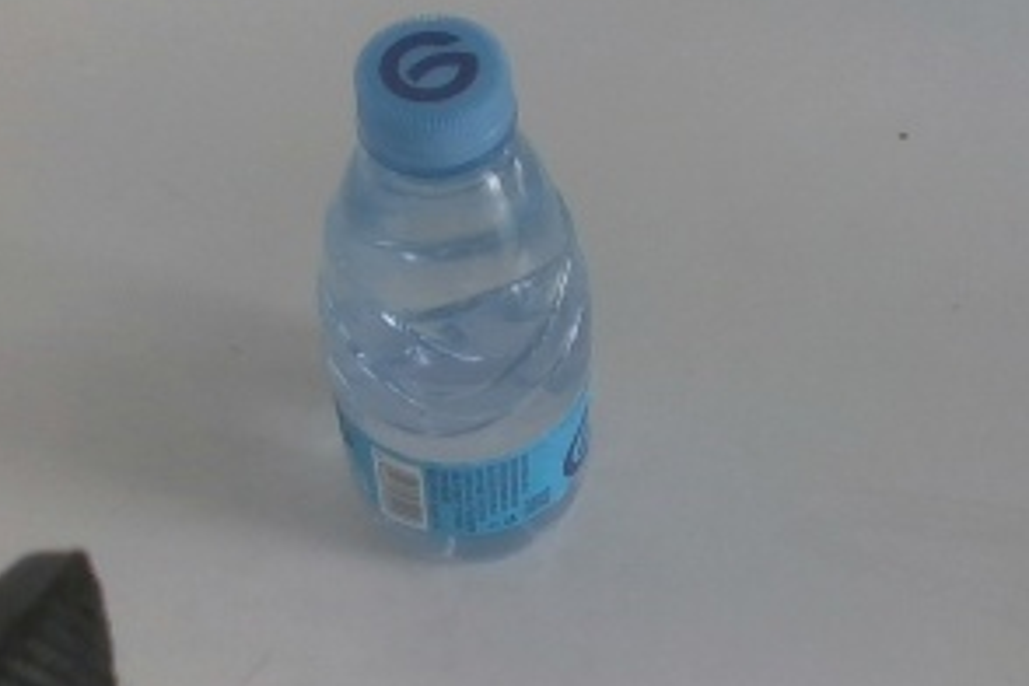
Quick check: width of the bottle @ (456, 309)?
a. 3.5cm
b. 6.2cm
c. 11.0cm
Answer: b.
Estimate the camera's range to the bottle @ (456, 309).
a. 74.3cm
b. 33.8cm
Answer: b.
